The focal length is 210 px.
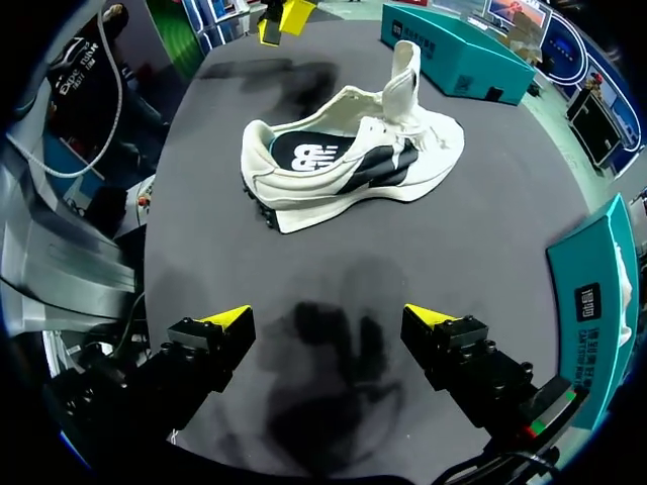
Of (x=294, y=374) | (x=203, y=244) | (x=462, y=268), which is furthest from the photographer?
(x=203, y=244)

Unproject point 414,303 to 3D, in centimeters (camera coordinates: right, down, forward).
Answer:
(9.4, 7.7, 21.0)

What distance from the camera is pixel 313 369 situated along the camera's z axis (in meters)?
0.191

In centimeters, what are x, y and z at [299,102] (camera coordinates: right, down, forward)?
(-5.2, -23.4, 33.2)

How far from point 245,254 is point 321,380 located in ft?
0.551

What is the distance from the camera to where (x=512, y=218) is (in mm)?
234

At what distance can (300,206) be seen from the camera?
21.5 cm

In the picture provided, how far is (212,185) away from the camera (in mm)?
279

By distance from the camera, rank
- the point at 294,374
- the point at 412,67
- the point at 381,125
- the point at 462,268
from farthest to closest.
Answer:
the point at 462,268 → the point at 294,374 → the point at 381,125 → the point at 412,67

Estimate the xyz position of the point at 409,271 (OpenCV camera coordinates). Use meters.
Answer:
(0.090, 0.043, 0.222)

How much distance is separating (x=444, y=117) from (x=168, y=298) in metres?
0.447

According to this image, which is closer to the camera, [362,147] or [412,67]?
[412,67]

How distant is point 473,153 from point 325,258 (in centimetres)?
29.5

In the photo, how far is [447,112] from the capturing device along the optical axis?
0.313 metres

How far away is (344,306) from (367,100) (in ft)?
0.695

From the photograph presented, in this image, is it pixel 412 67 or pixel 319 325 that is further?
pixel 319 325

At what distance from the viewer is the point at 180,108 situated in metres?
0.381

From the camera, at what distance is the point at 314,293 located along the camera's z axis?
221 mm

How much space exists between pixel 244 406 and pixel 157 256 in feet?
0.795

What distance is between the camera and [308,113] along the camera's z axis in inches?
12.53

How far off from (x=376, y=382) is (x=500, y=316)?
176 mm

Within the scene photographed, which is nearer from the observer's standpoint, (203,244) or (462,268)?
(462,268)

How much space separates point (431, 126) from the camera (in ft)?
0.658
